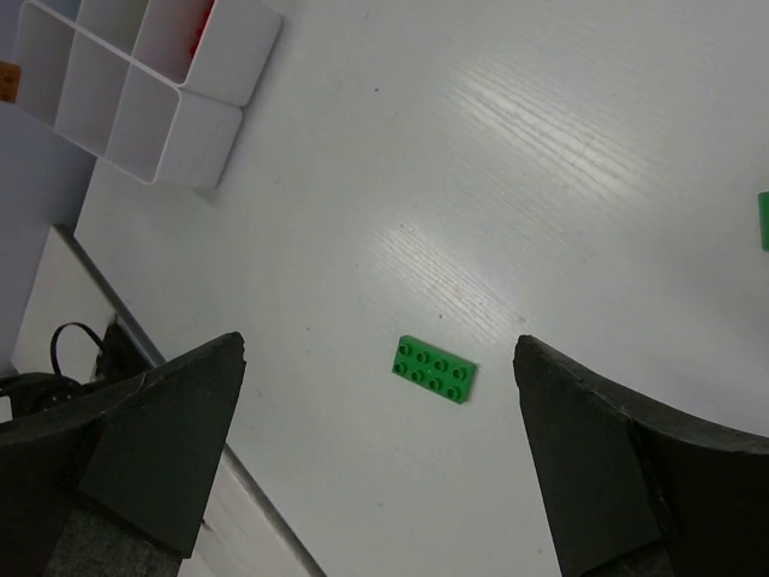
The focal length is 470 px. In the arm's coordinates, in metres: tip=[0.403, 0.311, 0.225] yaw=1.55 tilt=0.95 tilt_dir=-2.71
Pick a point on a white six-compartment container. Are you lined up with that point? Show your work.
White six-compartment container: pixel (113, 78)
Where the gripper would land if lowered vertically: (546, 300)
Error right in the picture ≈ -0.381 m
Error up in the picture ≈ 0.200 m
Picture right, in the arm's axes = (cos(yaw), sin(yaw)) = (cos(1.55), sin(1.55)) = (0.021, 1.000)
Picture up, in the arm's axes = (-sin(yaw), cos(yaw)) = (-1.000, 0.021)
Move = error right × picture right + error up × picture up = -0.381 × (0.021, 1.000) + 0.200 × (-1.000, 0.021) = (-0.208, -0.377) m
Goal = tip + move = (0.403, 0.311) + (-0.208, -0.377) = (0.195, -0.066) m
Distance to move = √((-0.208)² + (-0.377)²) = 0.431 m
Lined up (within 0.02 m)? 0.431 ≥ 0.02, so no
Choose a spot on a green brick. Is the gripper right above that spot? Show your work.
Green brick: pixel (447, 375)
Where the gripper would land if lowered vertically: (546, 300)
Error right in the picture ≈ -0.071 m
Error up in the picture ≈ -0.059 m
Picture right, in the arm's axes = (cos(yaw), sin(yaw)) = (cos(1.55), sin(1.55)) = (0.021, 1.000)
Picture up, in the arm's axes = (-sin(yaw), cos(yaw)) = (-1.000, 0.021)
Move = error right × picture right + error up × picture up = -0.071 × (0.021, 1.000) + (-0.059) × (-1.000, 0.021) = (0.058, -0.072) m
Goal = tip + move = (0.403, 0.311) + (0.058, -0.072) = (0.461, 0.239) m
Distance to move = √(0.058² + (-0.072)²) = 0.092 m
Lined up (within 0.02 m)? 0.092 ≥ 0.02, so no
